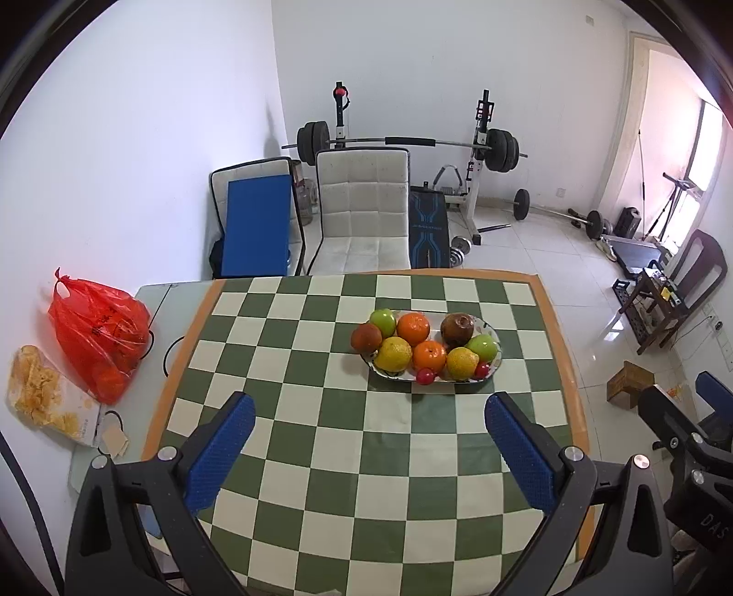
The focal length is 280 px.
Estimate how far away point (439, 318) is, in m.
0.559
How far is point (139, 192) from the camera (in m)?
0.638
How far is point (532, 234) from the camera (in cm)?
203.2
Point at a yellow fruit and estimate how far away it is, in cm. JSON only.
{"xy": [393, 356], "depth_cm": 46.4}
